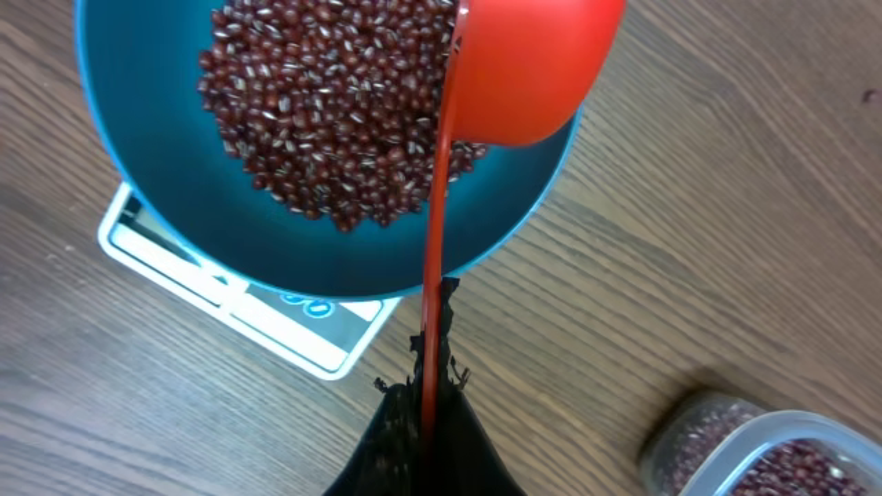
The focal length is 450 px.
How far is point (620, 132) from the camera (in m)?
0.263
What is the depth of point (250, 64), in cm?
18.5
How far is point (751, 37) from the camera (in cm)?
26.1
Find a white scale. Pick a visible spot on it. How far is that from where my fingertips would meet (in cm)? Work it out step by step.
Where the fingertips would meet: at (436, 410), depth ≈ 9.5 cm
White scale: at (320, 332), depth ≈ 24.9 cm
Ahead = object depth - fingertip depth = 24.9 - 9.5 = 15.4 cm
Right of the fingertips ≈ -6.5 cm
Down from the fingertips ≈ 1.4 cm
Straight-line distance = √(ahead² + right² + down²) = √(15.4² + (-6.5)² + 1.4²) = 16.8 cm
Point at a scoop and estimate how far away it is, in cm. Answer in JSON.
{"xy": [531, 46], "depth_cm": 10.1}
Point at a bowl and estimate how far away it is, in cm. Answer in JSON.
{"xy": [142, 39], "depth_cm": 16.0}
